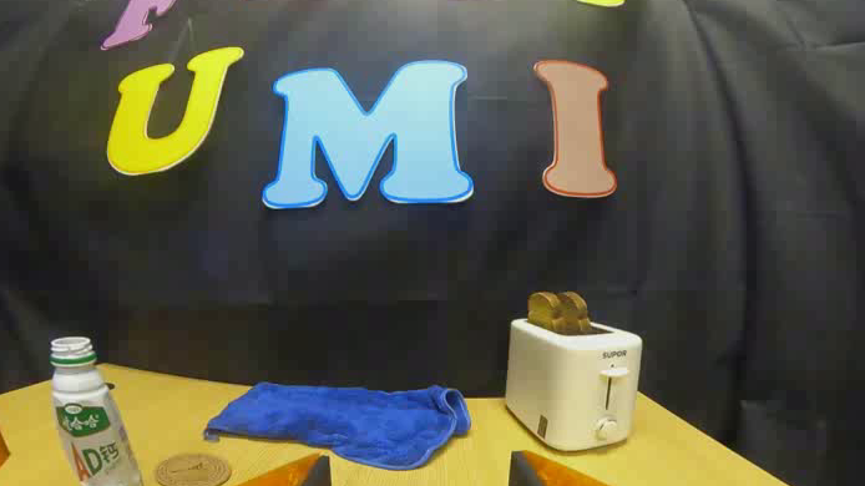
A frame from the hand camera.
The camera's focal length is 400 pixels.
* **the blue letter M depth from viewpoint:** 65 cm
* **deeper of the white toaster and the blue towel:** the blue towel
